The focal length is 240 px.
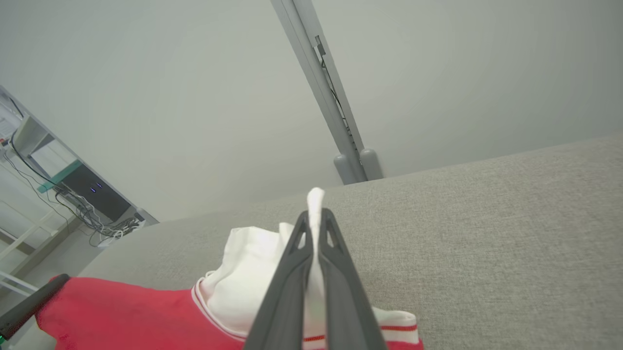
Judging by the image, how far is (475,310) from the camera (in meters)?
0.150

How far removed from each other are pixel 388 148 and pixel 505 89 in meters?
0.233

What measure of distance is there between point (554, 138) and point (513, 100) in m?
0.119

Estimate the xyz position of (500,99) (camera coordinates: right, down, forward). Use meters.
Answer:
(0.348, -0.174, 0.428)

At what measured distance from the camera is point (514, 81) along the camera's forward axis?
0.404 m

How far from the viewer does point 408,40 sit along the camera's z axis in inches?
16.19

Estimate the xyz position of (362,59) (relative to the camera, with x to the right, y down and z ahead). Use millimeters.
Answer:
(96, -250, 441)

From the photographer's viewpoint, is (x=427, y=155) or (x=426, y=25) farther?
(x=427, y=155)

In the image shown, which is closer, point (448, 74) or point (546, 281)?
point (546, 281)

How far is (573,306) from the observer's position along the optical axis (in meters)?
0.130

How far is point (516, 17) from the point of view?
35.0 centimetres

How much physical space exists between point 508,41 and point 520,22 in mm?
28

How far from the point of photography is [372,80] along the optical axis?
1.525 feet

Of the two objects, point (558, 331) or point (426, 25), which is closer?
point (558, 331)

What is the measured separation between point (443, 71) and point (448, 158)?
0.188m

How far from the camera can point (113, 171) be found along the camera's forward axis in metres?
0.836

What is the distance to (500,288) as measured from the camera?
15.3 cm
